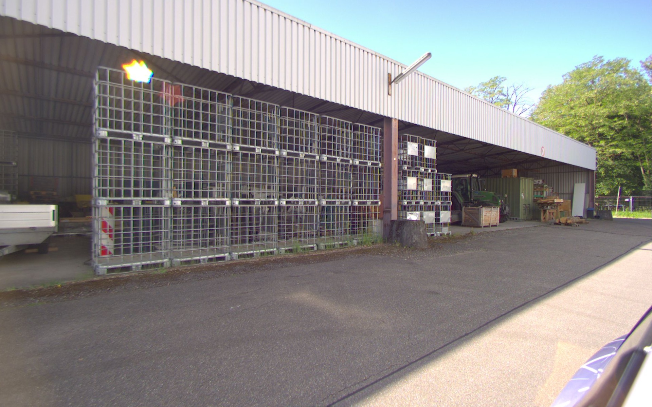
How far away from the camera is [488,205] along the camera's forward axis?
1657 centimetres

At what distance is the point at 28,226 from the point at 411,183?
32.6ft

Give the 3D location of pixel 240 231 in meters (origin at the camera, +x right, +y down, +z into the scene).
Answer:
(-2.13, 0.81, 8.83)

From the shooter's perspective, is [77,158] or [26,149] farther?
[77,158]

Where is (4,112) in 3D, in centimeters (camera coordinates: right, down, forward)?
(-1248, -330, 1325)

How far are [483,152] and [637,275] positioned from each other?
22.2 metres

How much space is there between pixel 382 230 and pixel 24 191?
1522 centimetres

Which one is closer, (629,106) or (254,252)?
(254,252)

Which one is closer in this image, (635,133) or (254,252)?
(254,252)

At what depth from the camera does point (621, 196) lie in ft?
118

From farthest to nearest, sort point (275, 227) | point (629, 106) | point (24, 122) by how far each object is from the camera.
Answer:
point (629, 106), point (24, 122), point (275, 227)

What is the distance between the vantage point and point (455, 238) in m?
12.0

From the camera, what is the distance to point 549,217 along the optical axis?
71.2ft

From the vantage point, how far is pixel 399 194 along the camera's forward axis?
12.7 metres

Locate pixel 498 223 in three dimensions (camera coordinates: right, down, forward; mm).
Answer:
(9225, 1199, 17562)

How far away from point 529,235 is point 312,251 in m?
9.63

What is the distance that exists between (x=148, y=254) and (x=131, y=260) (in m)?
0.73

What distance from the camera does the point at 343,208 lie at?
10075mm

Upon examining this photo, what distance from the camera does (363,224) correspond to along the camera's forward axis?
10100 mm

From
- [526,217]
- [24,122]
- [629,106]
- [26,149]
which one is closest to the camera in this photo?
[24,122]

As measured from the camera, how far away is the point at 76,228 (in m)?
10.8

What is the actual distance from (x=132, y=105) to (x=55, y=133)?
1409 cm

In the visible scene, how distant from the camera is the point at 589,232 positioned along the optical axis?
1492 centimetres
